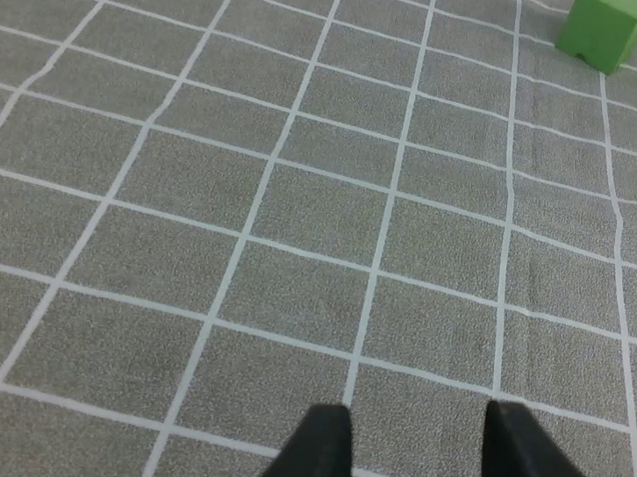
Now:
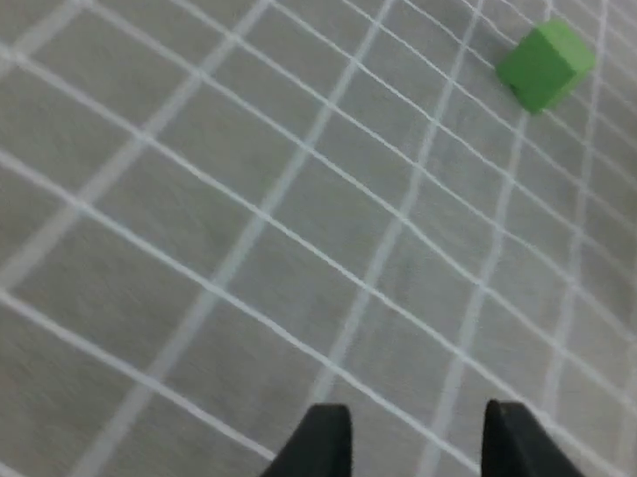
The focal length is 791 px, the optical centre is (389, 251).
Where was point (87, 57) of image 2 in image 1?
[166, 185]
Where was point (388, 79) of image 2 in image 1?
[452, 96]
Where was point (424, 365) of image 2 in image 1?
[587, 362]
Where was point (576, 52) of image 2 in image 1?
out of view
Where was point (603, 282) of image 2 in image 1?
out of view
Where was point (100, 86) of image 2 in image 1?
[186, 207]
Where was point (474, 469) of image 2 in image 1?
out of view
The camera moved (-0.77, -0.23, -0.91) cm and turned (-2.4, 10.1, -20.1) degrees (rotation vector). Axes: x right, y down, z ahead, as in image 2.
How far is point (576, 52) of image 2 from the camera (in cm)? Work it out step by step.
Same point in image 1: out of view, so can't triangulate
Depth by eye ≈ 42.4 cm
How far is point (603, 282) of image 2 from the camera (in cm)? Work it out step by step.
Same point in image 1: out of view, so can't triangulate
Depth by eye ≈ 37.4 cm
